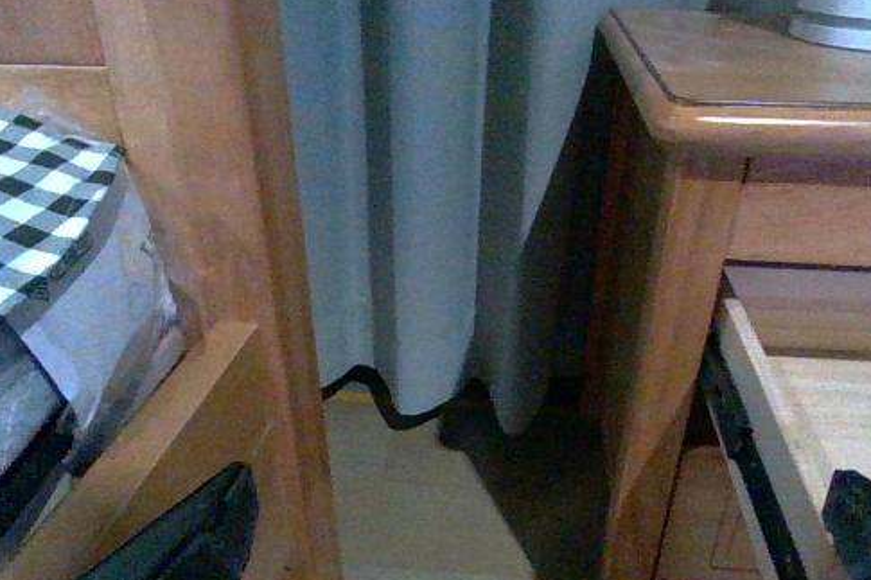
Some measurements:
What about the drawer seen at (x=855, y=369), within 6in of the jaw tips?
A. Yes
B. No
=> B
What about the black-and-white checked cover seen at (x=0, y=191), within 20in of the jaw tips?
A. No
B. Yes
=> B
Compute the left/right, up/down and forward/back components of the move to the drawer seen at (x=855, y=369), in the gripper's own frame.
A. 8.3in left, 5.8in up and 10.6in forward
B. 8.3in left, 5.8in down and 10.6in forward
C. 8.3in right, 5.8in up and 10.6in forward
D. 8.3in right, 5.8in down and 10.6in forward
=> D
